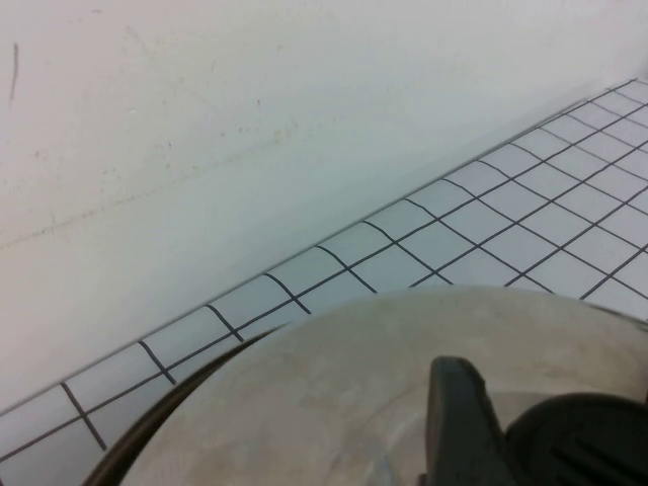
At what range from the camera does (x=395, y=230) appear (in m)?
0.517

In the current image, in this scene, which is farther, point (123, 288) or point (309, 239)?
point (309, 239)

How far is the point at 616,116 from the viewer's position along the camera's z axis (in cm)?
70.2

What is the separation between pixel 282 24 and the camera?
1.239ft

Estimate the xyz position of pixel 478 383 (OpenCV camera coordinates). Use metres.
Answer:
(0.025, 0.021, 0.098)

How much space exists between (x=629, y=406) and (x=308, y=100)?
0.346m

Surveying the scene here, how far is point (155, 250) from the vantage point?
404 millimetres

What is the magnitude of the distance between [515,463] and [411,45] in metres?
0.433

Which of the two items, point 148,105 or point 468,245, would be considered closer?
point 148,105

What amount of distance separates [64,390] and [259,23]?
25.5 centimetres

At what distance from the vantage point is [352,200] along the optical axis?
51.8 cm

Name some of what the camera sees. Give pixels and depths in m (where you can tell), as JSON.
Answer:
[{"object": "domed steel lid", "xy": [334, 396]}, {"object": "black grid", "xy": [476, 228], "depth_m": 0.521}]

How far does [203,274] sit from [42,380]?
123 mm

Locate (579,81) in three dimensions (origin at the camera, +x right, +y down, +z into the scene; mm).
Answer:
(287, -188, 681)

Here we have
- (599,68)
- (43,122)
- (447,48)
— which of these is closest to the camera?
(43,122)

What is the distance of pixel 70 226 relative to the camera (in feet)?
1.163

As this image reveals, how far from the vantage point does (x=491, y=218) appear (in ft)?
1.742

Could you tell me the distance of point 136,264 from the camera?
39.8cm
